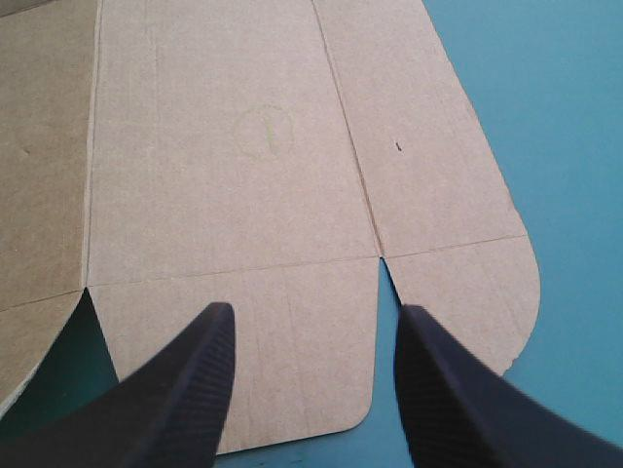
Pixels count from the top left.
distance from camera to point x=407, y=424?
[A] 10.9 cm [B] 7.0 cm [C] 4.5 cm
[A] 10.9 cm
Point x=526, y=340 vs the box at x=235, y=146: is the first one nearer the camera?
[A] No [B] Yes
[B] Yes
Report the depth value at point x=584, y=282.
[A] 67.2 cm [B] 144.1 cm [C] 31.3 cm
[C] 31.3 cm
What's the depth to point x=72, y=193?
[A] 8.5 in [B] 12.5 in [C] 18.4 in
[B] 12.5 in
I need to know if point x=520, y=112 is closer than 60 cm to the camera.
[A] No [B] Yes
[B] Yes
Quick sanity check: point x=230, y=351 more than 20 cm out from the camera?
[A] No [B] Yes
[A] No
